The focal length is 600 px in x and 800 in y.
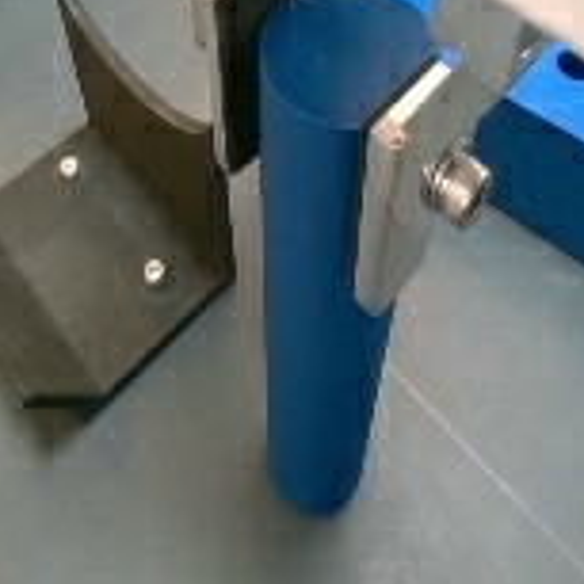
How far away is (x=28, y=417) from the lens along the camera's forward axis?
0.845ft

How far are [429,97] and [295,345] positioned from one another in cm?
7.4

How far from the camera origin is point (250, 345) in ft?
0.901

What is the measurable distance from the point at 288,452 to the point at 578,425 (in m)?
0.132

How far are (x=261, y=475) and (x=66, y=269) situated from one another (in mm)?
124

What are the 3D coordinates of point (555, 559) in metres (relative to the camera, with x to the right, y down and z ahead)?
(0.102, 0.078, 0.228)

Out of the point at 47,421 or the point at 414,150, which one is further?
the point at 47,421

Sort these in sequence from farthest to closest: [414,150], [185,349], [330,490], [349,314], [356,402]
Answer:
[185,349], [330,490], [356,402], [349,314], [414,150]

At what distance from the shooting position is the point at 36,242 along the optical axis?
0.970ft

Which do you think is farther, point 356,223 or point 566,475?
point 566,475

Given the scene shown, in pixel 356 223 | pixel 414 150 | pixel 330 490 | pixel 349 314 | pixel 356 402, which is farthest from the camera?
pixel 330 490

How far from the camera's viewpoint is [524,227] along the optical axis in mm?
308

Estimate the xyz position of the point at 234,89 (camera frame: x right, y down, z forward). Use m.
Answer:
(-0.013, -0.035, 0.139)

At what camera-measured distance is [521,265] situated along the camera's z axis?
0.972ft

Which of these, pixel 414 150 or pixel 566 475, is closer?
pixel 414 150

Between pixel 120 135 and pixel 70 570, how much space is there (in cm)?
16.3

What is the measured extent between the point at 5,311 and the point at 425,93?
208mm

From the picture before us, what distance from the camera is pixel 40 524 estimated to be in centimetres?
23.5

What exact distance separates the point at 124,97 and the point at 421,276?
0.513 ft

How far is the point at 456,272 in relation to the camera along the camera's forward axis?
0.966 ft

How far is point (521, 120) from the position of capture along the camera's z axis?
0.280 meters

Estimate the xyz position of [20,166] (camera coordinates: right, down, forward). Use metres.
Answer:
(-0.151, -0.053, 0.330)

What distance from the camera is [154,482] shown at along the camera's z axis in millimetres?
244
